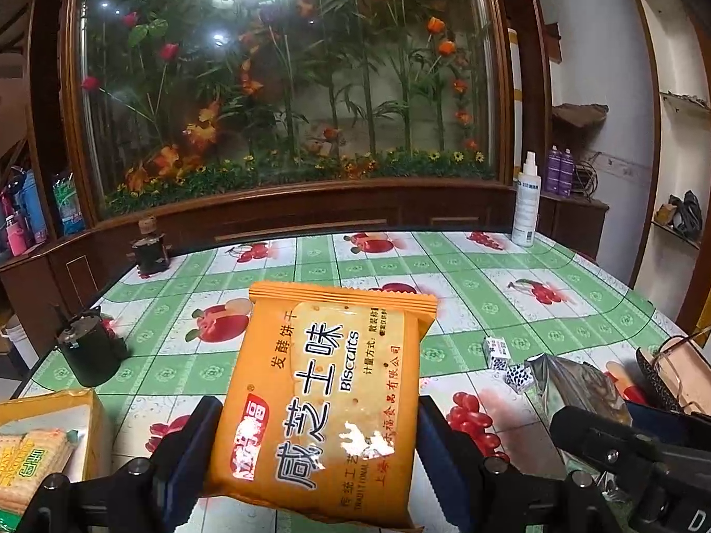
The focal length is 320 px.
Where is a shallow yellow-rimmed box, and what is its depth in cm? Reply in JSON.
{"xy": [69, 410], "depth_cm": 20.0}
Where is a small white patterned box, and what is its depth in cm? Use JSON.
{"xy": [497, 354], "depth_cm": 25.0}
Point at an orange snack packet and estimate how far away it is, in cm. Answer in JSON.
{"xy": [315, 436], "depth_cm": 9.9}
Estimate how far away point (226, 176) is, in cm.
114.3
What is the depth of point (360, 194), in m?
1.16
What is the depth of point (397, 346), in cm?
11.8
